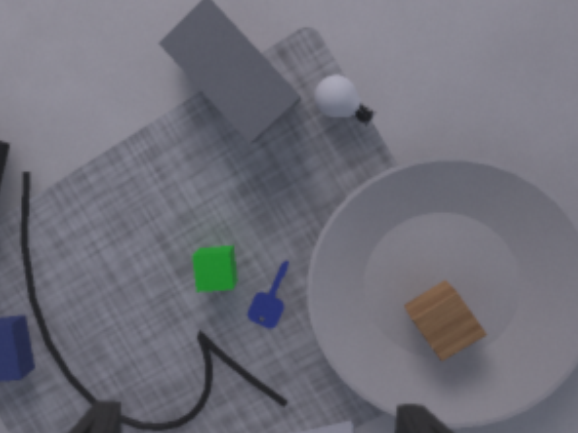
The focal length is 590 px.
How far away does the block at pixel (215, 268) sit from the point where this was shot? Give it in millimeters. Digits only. 397
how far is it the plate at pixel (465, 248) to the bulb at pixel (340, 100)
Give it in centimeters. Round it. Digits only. 13
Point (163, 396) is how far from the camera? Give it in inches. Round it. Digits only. 17
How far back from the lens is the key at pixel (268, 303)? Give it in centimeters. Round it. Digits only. 42
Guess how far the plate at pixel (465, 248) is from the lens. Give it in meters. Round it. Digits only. 0.41
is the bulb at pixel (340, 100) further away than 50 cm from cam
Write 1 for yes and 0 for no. 0
